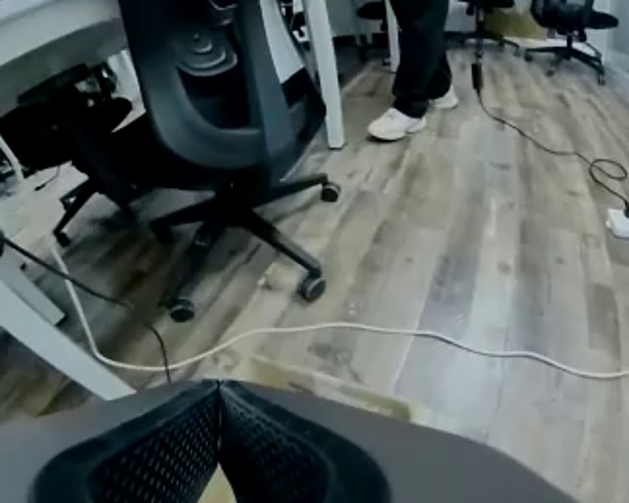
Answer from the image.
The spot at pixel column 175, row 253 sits 91.4 centimetres from the camera.
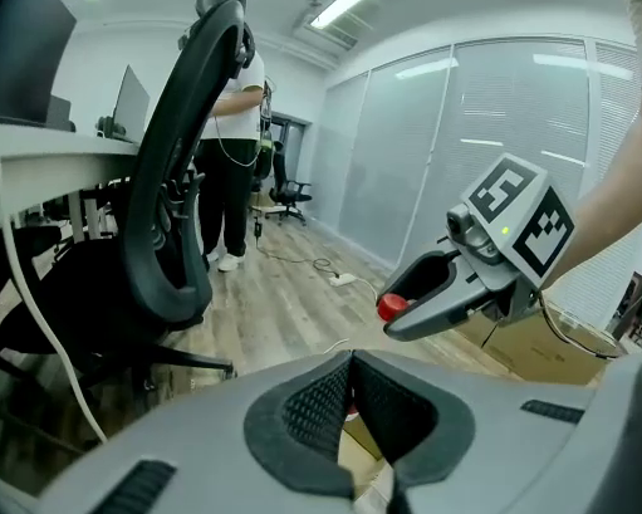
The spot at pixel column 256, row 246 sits 182.1 centimetres from the camera.
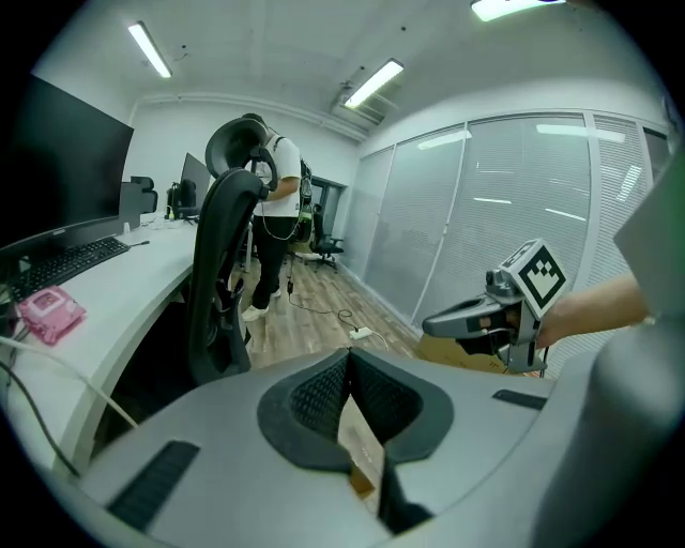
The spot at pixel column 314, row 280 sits 238.9 centimetres from the camera.
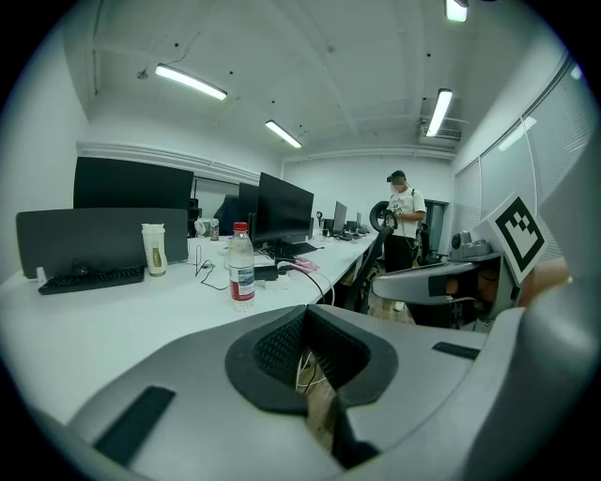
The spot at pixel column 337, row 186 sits 366.3 centimetres from the camera.
